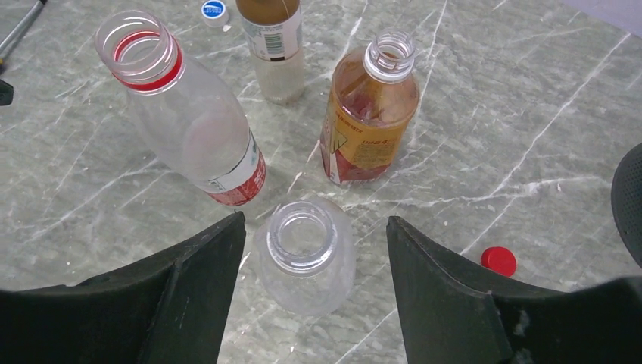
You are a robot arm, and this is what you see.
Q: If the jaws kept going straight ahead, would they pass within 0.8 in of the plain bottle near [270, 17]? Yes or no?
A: No.
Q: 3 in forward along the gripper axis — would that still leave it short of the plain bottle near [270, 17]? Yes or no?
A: Yes.
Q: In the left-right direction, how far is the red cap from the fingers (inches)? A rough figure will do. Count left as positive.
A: -7
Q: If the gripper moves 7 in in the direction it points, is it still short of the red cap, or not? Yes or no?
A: No.
